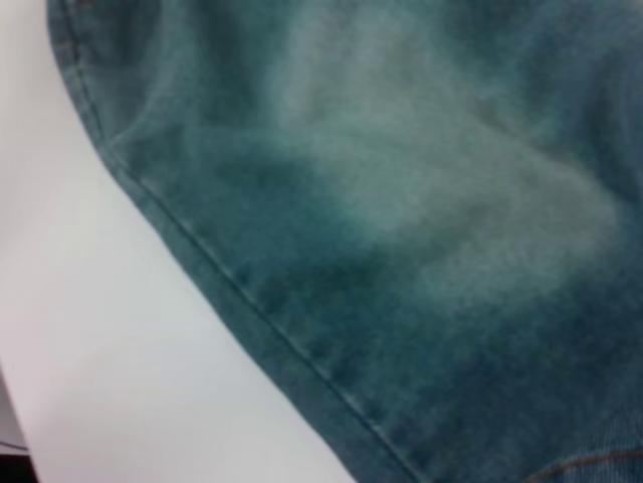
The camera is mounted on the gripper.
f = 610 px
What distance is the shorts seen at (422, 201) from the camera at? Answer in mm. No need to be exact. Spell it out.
two hundred thirty-eight millimetres
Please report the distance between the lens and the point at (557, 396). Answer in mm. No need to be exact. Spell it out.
one hundred ninety-six millimetres
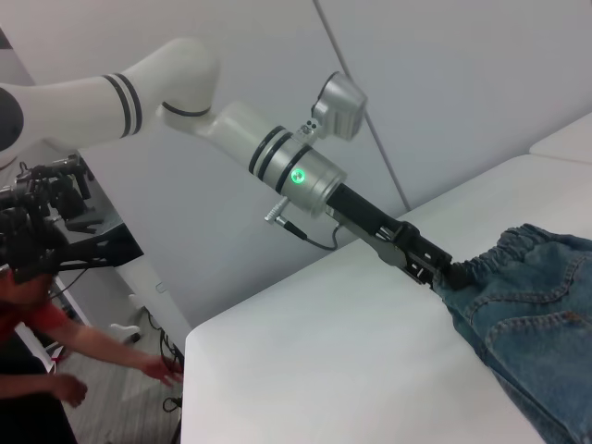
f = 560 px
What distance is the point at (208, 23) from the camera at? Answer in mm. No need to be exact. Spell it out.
seven hundred sixty-three millimetres
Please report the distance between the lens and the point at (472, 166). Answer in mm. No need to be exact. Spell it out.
eight hundred eighty-four millimetres
